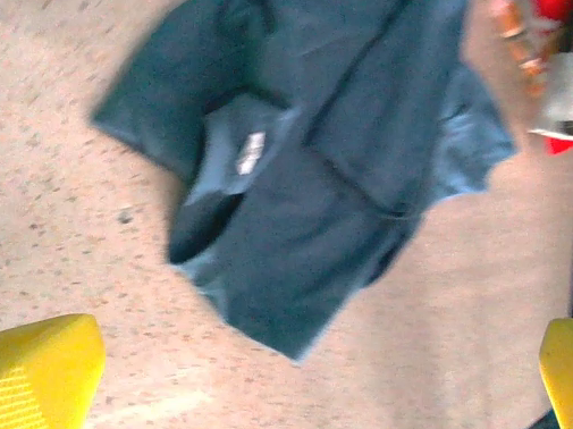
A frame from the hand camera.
[request] from the fingertips, is the cloth at (308, 93) under 0.3 meters away
Return a boolean.
[reply] True
